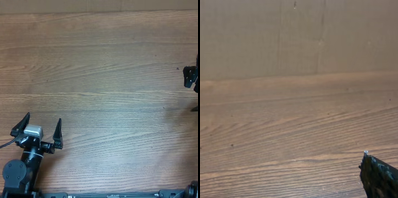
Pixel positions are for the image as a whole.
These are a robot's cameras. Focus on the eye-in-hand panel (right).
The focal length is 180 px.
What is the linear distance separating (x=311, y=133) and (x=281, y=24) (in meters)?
0.369

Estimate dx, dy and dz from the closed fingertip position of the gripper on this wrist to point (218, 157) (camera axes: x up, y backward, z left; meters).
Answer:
(-0.070, -0.202, 0.127)

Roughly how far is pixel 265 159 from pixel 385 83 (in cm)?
51.5

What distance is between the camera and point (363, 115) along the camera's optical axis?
1.508ft

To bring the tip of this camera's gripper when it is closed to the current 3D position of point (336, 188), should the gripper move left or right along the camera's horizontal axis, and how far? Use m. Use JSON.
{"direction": "right", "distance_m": 0.068}

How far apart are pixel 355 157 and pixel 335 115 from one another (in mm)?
133

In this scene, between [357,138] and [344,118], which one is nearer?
[357,138]

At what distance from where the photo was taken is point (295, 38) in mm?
600

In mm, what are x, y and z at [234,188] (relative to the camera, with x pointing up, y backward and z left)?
(-132, -253, 94)

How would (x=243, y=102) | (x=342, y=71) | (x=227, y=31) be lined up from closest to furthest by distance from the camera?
(x=243, y=102) → (x=227, y=31) → (x=342, y=71)

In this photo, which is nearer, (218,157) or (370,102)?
(218,157)

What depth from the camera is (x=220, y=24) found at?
50.4 cm

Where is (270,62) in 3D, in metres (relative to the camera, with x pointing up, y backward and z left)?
(0.126, -0.609, 0.098)

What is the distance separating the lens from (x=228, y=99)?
1.538ft

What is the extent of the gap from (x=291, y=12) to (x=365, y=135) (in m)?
0.415

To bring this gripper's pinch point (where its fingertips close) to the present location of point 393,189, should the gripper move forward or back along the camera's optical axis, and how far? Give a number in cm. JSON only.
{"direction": "back", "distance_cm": 1.8}

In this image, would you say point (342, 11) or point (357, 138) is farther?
point (342, 11)

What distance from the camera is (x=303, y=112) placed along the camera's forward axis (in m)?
0.447

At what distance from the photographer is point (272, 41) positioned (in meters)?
0.578

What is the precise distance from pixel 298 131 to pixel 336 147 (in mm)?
81

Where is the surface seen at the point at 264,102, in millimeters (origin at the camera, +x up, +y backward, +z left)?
(-8, -473, 94)

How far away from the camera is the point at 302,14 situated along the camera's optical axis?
22.46 inches

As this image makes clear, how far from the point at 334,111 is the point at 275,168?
22.8 centimetres

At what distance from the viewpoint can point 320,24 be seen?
0.604m

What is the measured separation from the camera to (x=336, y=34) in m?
0.639

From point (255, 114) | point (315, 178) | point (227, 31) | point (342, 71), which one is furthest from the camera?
point (342, 71)

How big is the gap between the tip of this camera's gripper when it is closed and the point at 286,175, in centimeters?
20.9
